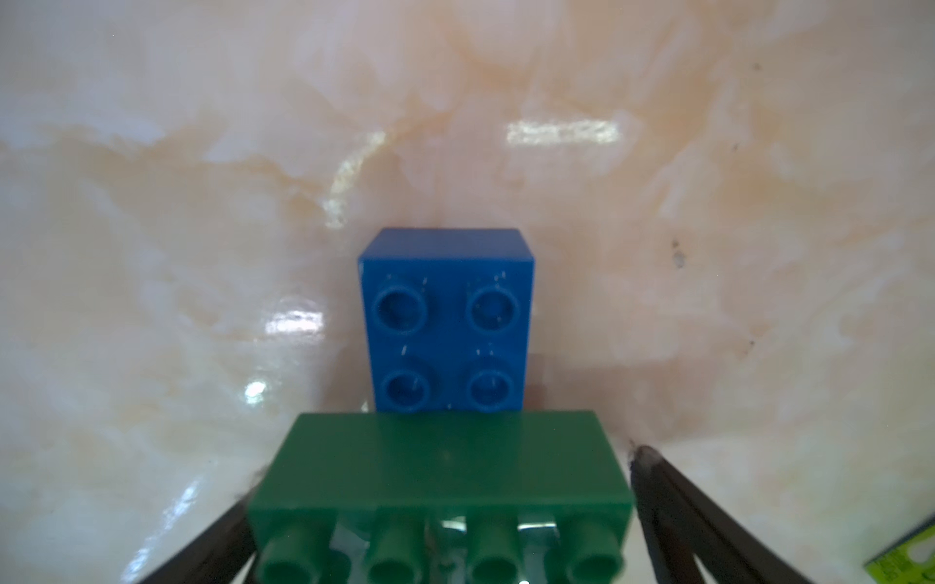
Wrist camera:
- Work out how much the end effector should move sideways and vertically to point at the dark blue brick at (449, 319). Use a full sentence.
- The horizontal and vertical correction to target the dark blue brick at (449, 319) is 0.2 inches left and 2.1 inches up.
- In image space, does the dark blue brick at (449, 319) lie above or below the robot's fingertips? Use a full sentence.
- In the image, the dark blue brick at (449, 319) is above the robot's fingertips.
